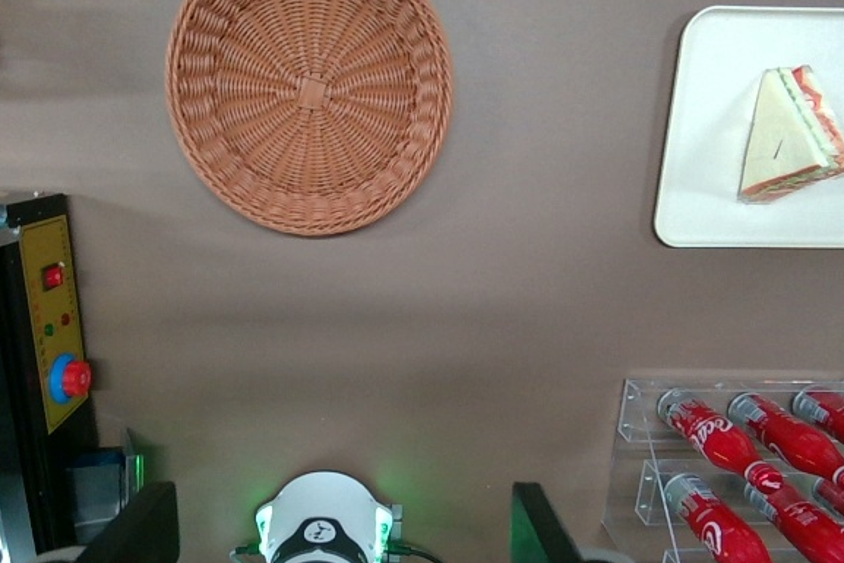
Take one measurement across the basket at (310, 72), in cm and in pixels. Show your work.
Physical size ≈ 29.0 cm
Opposite edges: (167, 93), (451, 93)
Size in pixels = 451 − 167 = 284 px
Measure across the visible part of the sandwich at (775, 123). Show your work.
Physical size ≈ 13.0 cm
Opposite edges: (760, 82), (800, 187)
Size in pixels = √((800 − 760)² + (187 − 82)²) = 112 px
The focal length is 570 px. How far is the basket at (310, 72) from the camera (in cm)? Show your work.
Distance from the camera = focal length × physical size / size in pixels = 570 × 29.0 / 284 = 58.2 cm
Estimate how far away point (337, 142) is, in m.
0.633
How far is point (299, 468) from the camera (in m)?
0.771
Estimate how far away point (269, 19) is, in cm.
59.4
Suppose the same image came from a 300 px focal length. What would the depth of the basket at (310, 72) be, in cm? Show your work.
Distance from the camera = focal length × physical size / size in pixels = 300 × 29.0 / 284 = 30.6 cm
